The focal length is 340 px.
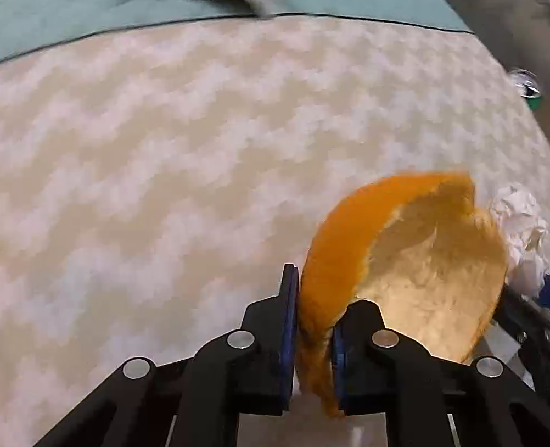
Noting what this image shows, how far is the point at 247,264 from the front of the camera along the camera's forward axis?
125 millimetres

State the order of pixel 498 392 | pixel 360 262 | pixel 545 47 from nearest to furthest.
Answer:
1. pixel 498 392
2. pixel 360 262
3. pixel 545 47

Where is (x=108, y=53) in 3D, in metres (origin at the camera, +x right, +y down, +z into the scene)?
(-0.082, -0.078, 0.132)

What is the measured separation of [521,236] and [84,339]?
190mm

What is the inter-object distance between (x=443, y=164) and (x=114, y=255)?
186 millimetres

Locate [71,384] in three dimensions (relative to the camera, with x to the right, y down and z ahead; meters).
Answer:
(-0.069, 0.054, 0.088)

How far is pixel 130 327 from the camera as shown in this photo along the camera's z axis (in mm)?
103

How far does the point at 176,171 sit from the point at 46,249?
2.32 inches

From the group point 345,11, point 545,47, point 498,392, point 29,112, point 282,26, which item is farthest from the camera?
point 545,47

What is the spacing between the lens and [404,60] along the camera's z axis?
0.710 feet

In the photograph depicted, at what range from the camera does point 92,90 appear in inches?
4.85

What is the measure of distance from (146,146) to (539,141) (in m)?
0.366

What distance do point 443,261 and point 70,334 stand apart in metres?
0.142

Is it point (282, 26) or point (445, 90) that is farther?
point (445, 90)

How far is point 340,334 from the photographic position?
0.085 meters

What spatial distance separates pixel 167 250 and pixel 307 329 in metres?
0.056

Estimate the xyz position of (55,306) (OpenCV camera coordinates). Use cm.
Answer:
(-7.5, 2.9, 9.4)

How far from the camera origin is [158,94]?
13.4 centimetres

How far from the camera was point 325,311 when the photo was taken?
91 millimetres

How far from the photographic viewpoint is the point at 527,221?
0.439 ft

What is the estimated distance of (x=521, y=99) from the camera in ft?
0.933

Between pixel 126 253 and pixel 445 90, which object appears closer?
pixel 126 253
